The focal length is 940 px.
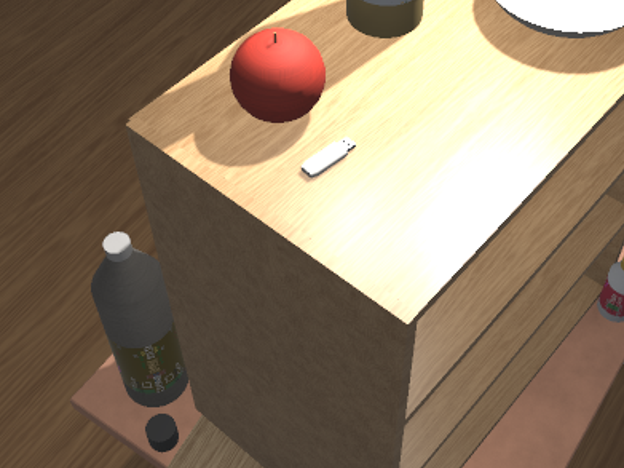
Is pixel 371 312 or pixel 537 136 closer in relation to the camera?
pixel 371 312

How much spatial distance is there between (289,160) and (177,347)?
0.48 metres

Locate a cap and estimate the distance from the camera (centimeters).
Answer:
(161, 433), 122.1 centimeters

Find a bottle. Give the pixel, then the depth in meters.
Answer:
[623, 288], 1.278 meters

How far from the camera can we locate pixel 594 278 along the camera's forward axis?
1365 millimetres

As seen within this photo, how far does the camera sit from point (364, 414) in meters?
0.88

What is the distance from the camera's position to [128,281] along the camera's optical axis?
1076 mm

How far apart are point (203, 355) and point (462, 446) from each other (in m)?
0.36

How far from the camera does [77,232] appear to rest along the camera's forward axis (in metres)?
2.65

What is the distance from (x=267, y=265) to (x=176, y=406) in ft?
1.72

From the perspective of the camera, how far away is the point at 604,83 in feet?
2.81

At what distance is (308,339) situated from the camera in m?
0.85

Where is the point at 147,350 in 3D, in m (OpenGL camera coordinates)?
(-0.201, -0.142, -1.162)

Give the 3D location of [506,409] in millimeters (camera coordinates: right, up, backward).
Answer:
(257, -231, -1252)

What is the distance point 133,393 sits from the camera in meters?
1.26

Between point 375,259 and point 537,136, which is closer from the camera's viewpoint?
point 375,259

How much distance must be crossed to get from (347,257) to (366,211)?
0.05 metres

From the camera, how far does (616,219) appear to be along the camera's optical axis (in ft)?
3.97

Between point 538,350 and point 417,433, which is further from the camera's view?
point 538,350
